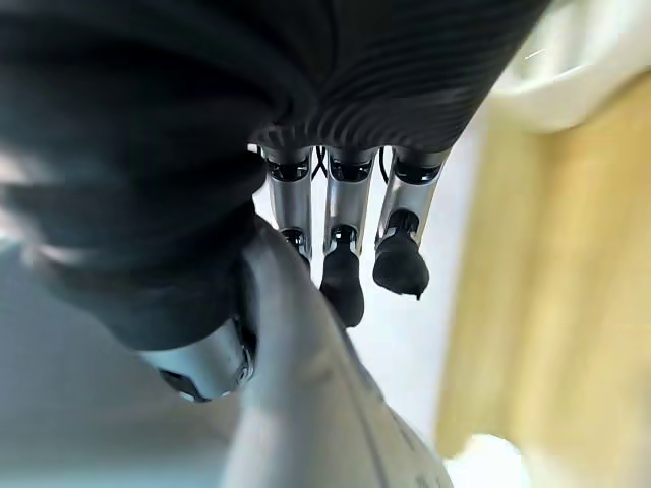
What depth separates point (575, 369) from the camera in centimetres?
19.5

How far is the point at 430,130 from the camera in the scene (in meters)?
0.07

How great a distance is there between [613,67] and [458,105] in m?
0.17

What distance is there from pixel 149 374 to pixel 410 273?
110mm

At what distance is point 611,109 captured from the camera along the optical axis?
0.609 ft

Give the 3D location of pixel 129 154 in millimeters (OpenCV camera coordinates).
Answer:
(-26, -14, 42)

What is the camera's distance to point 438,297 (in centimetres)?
40.0

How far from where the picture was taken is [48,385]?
4.37 inches

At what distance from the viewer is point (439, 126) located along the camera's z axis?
72 millimetres

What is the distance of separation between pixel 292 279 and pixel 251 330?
16 mm

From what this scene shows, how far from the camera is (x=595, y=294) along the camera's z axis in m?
0.18

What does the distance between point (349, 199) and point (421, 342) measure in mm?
343

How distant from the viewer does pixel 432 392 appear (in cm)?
41.9

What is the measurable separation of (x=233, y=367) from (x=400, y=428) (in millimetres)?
54

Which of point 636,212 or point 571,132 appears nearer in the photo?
point 636,212

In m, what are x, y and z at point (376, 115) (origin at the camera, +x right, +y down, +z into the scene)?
(0.012, -0.029, 0.064)

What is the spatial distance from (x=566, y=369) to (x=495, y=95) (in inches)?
8.21

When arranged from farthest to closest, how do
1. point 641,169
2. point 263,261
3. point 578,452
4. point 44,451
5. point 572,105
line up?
point 572,105 → point 578,452 → point 641,169 → point 44,451 → point 263,261

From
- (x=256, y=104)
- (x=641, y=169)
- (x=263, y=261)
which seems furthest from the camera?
(x=641, y=169)

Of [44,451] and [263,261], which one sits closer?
[263,261]

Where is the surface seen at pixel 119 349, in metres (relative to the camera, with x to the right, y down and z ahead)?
(-0.073, 0.034, 0.112)

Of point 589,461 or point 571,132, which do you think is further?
point 571,132

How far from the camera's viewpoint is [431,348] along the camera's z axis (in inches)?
16.25
